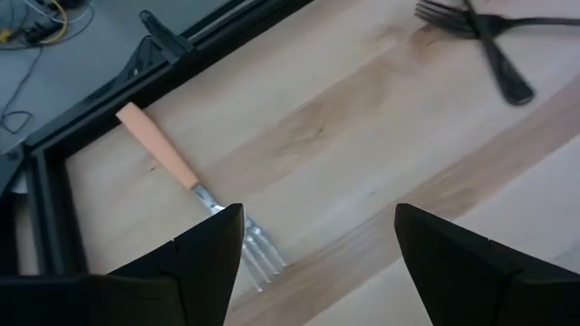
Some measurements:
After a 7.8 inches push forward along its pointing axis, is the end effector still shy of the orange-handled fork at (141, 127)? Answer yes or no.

No.

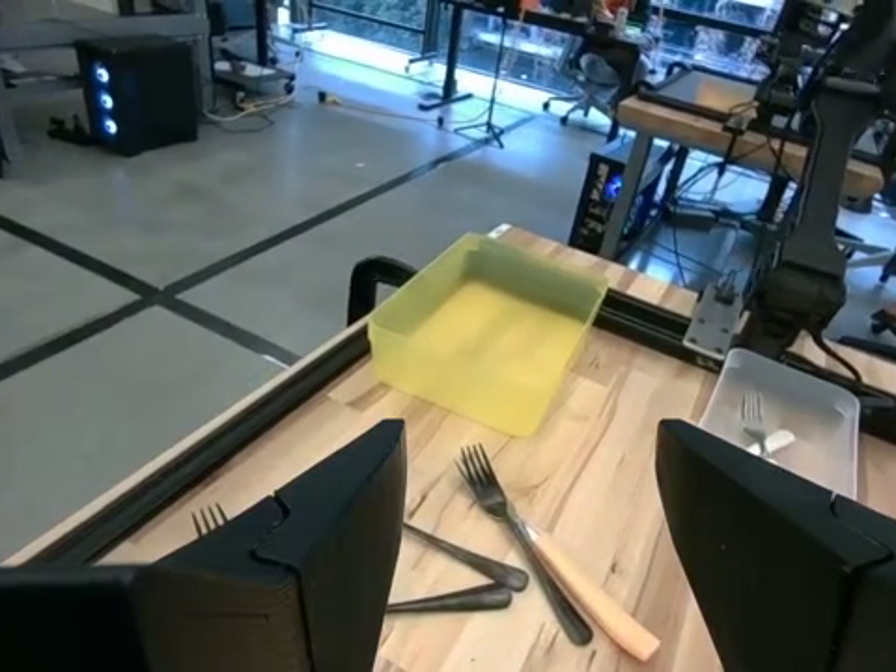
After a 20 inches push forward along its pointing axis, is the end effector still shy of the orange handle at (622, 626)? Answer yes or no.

No.

